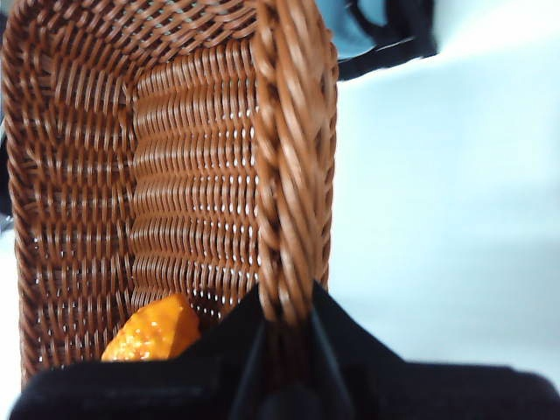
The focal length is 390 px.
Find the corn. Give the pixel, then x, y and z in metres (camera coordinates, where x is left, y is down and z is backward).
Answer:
[153, 328], at (0.063, 0.057, -0.187)

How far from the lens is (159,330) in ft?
0.609

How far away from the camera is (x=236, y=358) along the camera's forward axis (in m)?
0.080

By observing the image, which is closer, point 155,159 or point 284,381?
point 284,381

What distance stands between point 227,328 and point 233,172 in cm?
10.9

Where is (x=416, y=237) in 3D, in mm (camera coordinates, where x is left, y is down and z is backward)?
(-105, 23, -318)

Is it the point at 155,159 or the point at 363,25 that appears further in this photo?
the point at 363,25

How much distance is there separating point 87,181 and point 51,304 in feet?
0.235

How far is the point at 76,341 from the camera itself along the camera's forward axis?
223 mm

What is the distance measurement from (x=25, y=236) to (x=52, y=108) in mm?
73

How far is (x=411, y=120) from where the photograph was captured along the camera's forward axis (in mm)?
365

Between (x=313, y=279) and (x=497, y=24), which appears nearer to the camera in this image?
(x=313, y=279)

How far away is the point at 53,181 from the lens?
0.730 ft

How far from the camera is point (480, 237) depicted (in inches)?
11.42

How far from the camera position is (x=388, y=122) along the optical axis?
1.246ft

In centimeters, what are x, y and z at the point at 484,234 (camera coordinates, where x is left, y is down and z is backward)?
(-14.4, 1.9, -28.9)

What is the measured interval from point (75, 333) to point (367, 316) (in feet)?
0.678

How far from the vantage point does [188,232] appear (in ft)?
0.691
